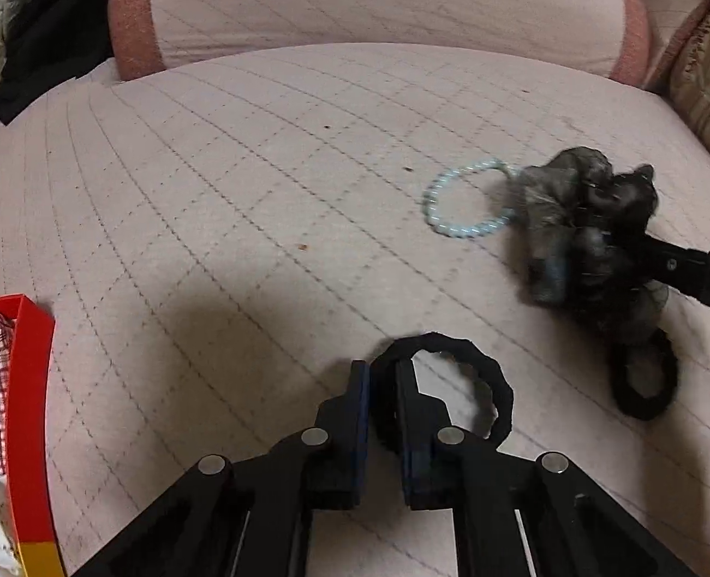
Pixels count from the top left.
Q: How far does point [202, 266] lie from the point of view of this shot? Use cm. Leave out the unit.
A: 15.1
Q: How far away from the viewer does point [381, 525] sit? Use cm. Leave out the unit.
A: 10.2
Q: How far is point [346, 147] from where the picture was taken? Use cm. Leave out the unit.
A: 19.0
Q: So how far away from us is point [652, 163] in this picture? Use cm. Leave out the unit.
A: 20.4
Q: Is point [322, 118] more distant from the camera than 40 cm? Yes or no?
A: No.
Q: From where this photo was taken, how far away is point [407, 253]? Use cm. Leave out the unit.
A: 15.6
